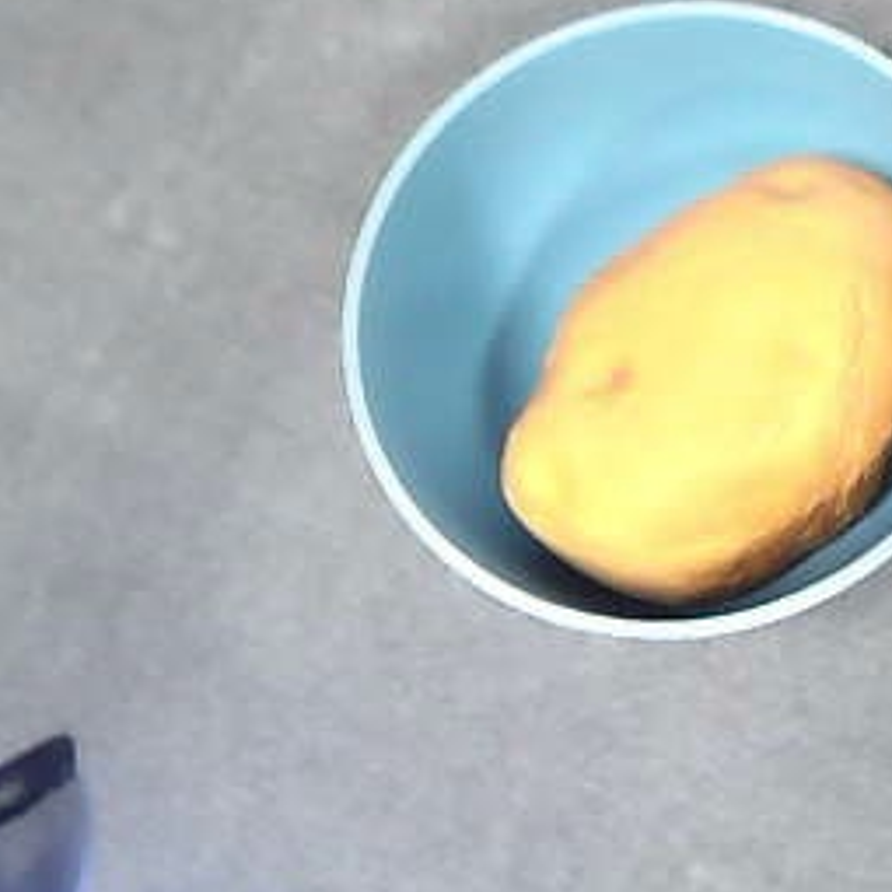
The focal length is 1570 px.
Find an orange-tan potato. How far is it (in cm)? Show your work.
Pixel: (736, 383)
Opposite edges: (611, 585), (857, 170)
Size in pixels = sqrt((857 - 611)^2 + (585 - 170)^2) = 482 px
Physical size ≈ 9.1 cm
Depth = focal length * physical size / size in pixels = 1570 * 9.1 / 482 = 29.6 cm
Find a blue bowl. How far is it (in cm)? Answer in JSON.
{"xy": [432, 267], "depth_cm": 31.2}
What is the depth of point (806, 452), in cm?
27.5
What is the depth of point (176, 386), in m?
0.359
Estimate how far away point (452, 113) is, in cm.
30.2
